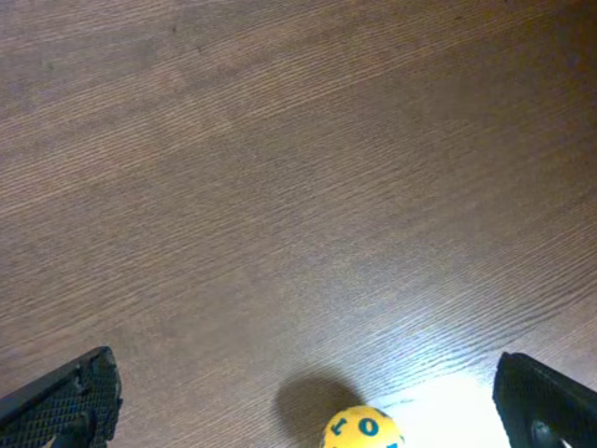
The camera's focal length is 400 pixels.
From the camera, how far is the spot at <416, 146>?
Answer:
36.0 cm
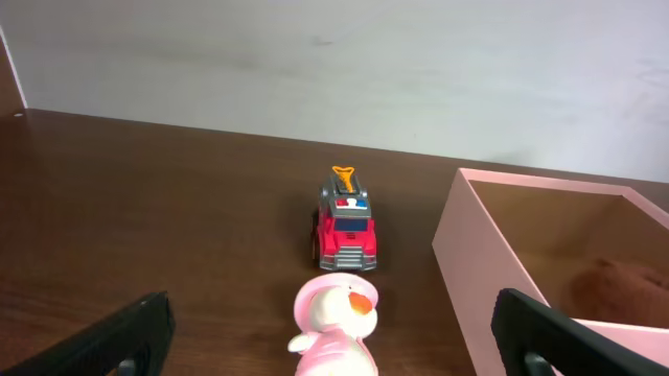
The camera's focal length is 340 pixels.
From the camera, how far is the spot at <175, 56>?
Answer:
56.5 cm
